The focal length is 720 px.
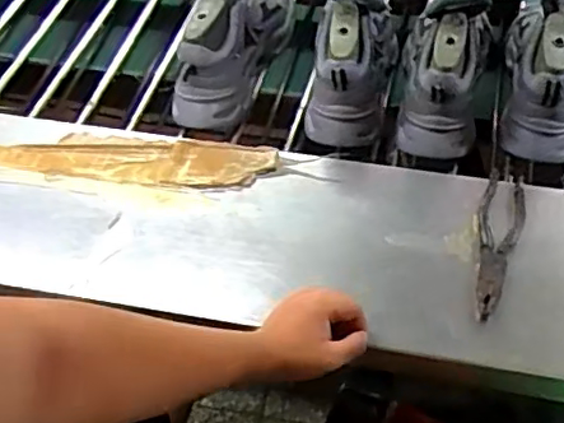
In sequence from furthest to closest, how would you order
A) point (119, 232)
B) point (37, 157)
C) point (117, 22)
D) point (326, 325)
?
point (117, 22) > point (37, 157) > point (119, 232) > point (326, 325)

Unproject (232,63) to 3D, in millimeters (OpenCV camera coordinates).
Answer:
(-63, -190, 933)

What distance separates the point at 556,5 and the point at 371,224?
1.226 feet

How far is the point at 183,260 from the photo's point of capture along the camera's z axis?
0.80 metres

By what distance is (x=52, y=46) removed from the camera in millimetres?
1721

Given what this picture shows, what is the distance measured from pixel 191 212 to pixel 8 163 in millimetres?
253

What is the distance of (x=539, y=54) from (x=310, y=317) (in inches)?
17.27

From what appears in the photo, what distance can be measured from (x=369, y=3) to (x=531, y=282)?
0.40 metres

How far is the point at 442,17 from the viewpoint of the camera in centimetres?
89.0

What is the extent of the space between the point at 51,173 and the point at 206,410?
2.504 ft

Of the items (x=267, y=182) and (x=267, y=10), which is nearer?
(x=267, y=182)

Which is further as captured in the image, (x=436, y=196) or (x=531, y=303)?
(x=436, y=196)

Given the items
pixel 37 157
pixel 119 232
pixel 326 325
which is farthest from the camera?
pixel 37 157

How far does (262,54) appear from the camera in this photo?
1017mm

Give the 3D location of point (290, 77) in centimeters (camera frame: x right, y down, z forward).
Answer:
(2.2, -31.1, 167.3)

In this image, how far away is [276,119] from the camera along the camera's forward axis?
1.74m

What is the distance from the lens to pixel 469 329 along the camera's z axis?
0.72 metres

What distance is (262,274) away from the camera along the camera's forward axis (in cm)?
79.0

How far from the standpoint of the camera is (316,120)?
0.93 metres

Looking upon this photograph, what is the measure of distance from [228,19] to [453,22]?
0.28 meters

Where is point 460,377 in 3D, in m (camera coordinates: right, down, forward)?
(0.179, 0.167, 0.709)

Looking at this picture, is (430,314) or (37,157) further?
(37,157)

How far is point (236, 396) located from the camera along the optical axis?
4.836 feet
